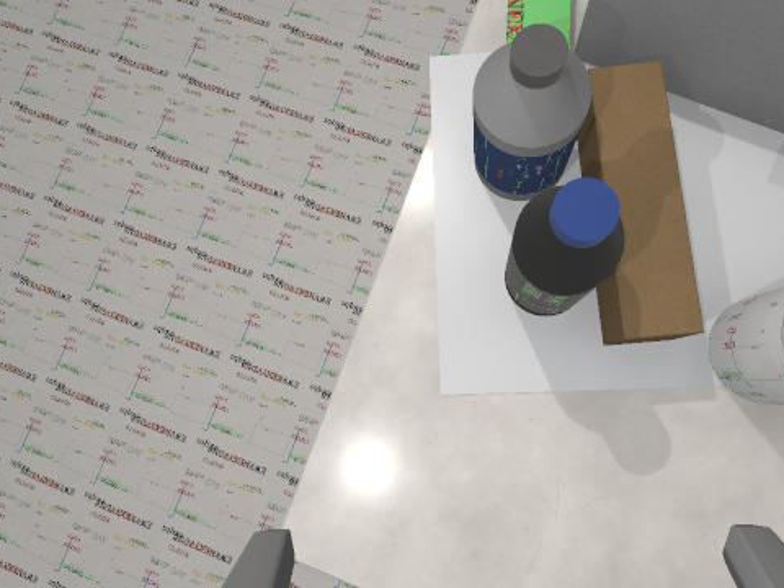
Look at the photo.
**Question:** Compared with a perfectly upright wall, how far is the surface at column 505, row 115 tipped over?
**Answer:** 37°

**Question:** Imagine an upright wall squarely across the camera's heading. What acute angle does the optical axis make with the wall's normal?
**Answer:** 78°

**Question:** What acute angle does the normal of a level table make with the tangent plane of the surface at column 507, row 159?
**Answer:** 0°

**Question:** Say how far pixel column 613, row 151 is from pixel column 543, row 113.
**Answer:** 0.074 metres

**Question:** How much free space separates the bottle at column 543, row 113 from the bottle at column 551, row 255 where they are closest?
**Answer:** 0.030 metres

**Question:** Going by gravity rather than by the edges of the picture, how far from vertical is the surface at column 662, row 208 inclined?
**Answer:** 90°

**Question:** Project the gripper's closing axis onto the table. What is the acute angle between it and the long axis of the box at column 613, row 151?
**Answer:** 86°

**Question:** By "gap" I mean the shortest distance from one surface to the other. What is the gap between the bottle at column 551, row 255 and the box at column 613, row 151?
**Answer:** 0.006 metres

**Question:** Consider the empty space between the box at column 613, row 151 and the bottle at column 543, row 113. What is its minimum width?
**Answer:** 0.009 metres

